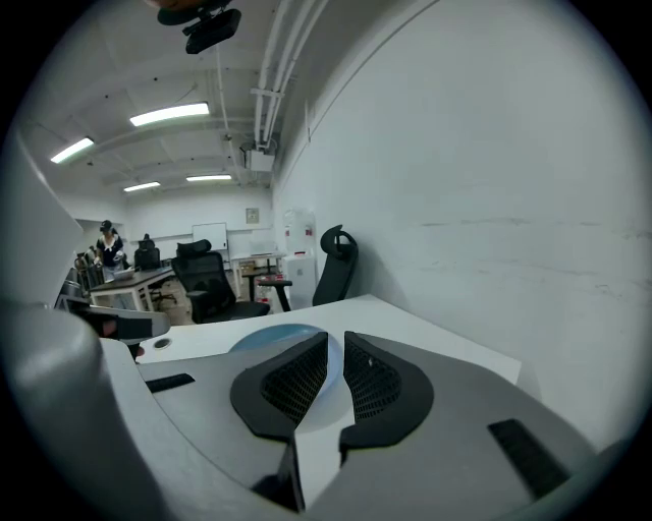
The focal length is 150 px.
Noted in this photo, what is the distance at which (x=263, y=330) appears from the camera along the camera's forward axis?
364 mm

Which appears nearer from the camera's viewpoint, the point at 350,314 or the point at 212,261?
the point at 350,314

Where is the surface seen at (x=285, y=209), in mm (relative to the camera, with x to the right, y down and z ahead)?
(-922, -988, 2789)

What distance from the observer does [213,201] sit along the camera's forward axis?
4.105m

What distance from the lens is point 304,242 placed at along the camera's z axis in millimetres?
1483

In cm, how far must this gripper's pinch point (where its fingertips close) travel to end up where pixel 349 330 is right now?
35.7

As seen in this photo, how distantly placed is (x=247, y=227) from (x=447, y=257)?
17.981 feet

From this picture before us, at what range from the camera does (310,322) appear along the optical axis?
0.473 meters

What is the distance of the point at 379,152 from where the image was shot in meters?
0.626

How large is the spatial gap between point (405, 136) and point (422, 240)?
16.74 inches

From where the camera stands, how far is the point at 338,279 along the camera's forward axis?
0.719 metres

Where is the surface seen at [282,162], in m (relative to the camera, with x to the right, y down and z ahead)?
(-1.125, -2.160, 2.948)

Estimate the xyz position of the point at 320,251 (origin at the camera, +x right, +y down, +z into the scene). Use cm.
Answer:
(-12.4, -8.0, 138.8)

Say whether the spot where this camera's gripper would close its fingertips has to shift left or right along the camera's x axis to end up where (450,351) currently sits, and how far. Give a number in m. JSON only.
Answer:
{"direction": "right", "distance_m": 0.286}

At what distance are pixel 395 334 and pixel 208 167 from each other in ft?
18.120

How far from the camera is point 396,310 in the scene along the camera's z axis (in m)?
0.521

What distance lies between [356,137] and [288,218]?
0.922 m

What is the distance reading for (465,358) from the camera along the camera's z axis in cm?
24.9

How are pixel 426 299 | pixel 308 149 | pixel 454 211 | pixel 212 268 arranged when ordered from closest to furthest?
pixel 454 211 → pixel 426 299 → pixel 212 268 → pixel 308 149

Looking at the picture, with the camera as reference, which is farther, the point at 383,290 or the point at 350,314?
the point at 383,290

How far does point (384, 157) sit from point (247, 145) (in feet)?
10.974

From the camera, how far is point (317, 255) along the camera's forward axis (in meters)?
1.466

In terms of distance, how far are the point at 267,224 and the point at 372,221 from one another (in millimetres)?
5039

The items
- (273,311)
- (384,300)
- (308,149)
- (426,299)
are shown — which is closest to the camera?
(426,299)

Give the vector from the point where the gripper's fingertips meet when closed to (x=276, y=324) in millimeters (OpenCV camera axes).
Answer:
(-177, 150, 350)

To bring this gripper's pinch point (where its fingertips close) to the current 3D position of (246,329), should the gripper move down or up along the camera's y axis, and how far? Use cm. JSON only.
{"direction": "down", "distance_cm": 15.8}

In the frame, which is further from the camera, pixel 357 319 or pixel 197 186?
pixel 197 186
